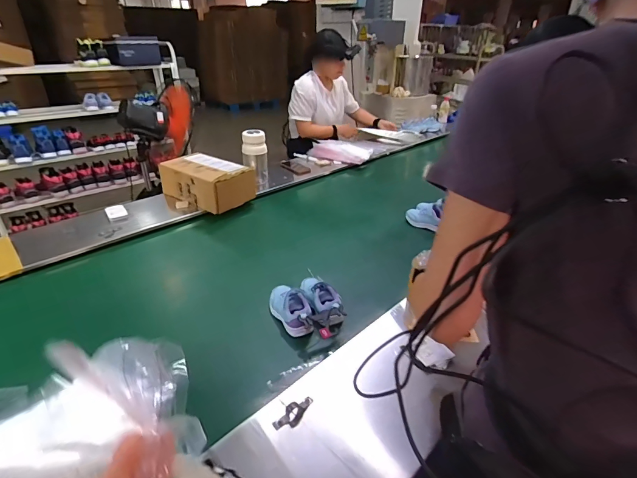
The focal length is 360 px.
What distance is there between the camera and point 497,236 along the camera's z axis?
1.117 ft

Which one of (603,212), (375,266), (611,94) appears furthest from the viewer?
(375,266)

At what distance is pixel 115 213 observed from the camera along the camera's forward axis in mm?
1172

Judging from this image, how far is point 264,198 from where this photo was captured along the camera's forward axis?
1392mm

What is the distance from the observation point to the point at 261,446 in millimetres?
552

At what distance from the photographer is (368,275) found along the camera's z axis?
1096mm

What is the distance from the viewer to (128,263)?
111.6 centimetres

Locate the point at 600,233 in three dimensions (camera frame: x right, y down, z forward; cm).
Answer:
(24.1, -0.5, 30.8)

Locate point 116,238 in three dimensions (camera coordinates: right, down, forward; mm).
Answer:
(-619, -3, 1104)

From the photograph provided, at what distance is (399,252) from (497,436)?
668mm

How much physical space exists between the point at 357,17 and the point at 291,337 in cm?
240.0

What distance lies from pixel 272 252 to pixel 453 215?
0.907 metres

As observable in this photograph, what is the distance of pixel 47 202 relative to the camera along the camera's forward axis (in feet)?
6.732

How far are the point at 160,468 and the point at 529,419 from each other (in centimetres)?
37.3

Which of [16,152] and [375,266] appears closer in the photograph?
[375,266]

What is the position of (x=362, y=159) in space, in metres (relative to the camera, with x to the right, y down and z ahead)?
(0.205, -0.368, 1.674)

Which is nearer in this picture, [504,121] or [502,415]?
[504,121]

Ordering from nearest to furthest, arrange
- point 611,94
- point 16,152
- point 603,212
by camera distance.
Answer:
point 611,94 → point 603,212 → point 16,152

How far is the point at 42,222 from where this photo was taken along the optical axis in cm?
206.3

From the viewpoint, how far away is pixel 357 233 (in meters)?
1.124

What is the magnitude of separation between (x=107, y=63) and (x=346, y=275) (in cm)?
182.9

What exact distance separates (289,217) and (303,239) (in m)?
0.094

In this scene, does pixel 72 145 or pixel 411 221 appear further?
pixel 72 145
